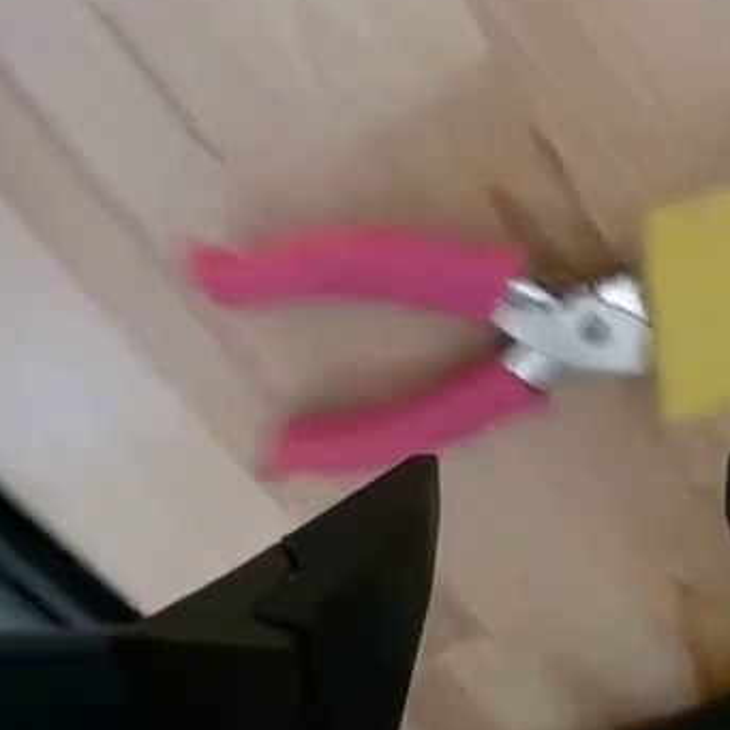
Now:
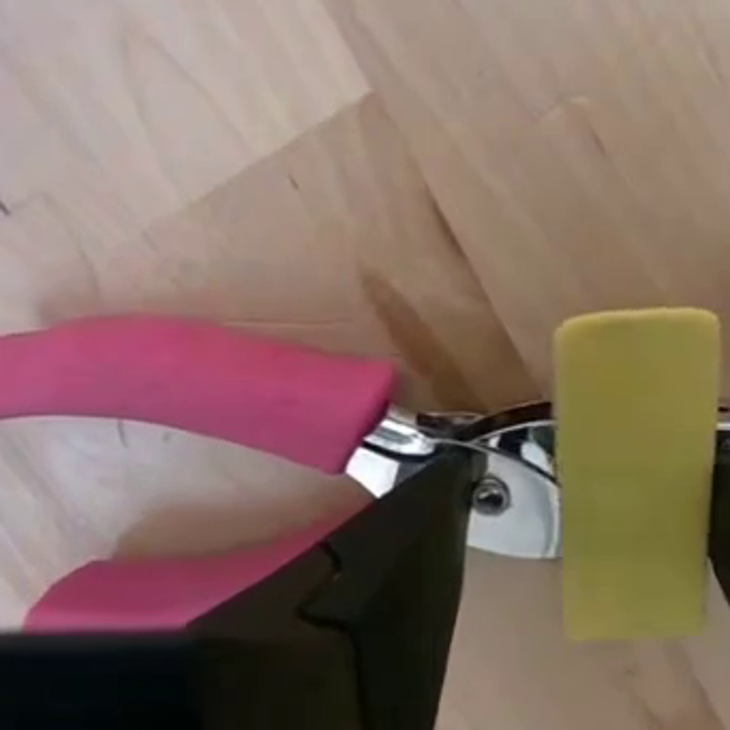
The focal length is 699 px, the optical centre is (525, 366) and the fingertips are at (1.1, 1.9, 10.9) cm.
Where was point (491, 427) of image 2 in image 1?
[594, 284]
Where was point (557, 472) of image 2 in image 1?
[646, 312]
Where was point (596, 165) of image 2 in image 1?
[652, 99]
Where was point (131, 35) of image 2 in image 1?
[315, 23]
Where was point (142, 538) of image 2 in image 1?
[318, 397]
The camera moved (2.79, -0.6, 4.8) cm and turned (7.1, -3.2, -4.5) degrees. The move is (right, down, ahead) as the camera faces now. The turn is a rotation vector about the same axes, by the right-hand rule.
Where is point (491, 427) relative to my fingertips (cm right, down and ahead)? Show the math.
Match in image 1: (594, 284)
Lens distortion: small
Corrected for the turn = (594, 284) rotated by (-7.1, 3.2, 4.5) degrees = (636, 378)
Disparity in x = 636 − 491 = 145 px
Pixels from centre = 636 − 525 = 111 px
Depth = (focal length × move right − pixels from centre × move ahead) ÷ disparity = (699 × 2.79 − 111 × 4.8) ÷ 145 = (1950.21 − 532.8) ÷ 145 = 1417.41 ÷ 145 = 9.8 cm
Right of the camera = (x − centre x) × depth ÷ focal length = (491 − 525) × 9.8 ÷ 699 = -0.5 cm
Down from the camera = (y − centre y) × depth ÷ focal length = (427 − 366) × 9.8 ÷ 699 = 0.9 cm
Offset = (right, down, depth) − fingertips = (-0.5, 0.9, 9.8) − (1.1, 1.9, 10.9) = (-1.6, -1.0, -1.1) cm
Between the fingers? maybe
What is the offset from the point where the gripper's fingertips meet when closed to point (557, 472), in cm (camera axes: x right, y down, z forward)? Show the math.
Match in image 1: (646, 312)
Lens distortion: small
Corrected for the turn = (646, 312) rotated by (-7.1, 3.2, 4.5) degrees = (687, 410)
Disparity in x = 687 − 557 = 130 px
Pixels from centre = 687 − 525 = 162 px
Depth = (focal length × move right − pixels from centre × move ahead) ÷ disparity = (699 × 2.79 − 162 × 4.8) ÷ 130 = (1950.21 − 777.6) ÷ 130 = 1172.61 ÷ 130 = 9.0 cm
Right of the camera = (x − centre x) × depth ÷ focal length = (557 − 525) × 9.0 ÷ 699 = 0.4 cm
Down from the camera = (y − centre y) × depth ÷ focal length = (472 − 366) × 9.0 ÷ 699 = 1.4 cm
Offset = (right, down, depth) − fingertips = (0.4, 1.4, 9.0) − (1.1, 1.9, 10.9) = (-0.7, -0.5, -1.9) cm
Between the fingers? maybe
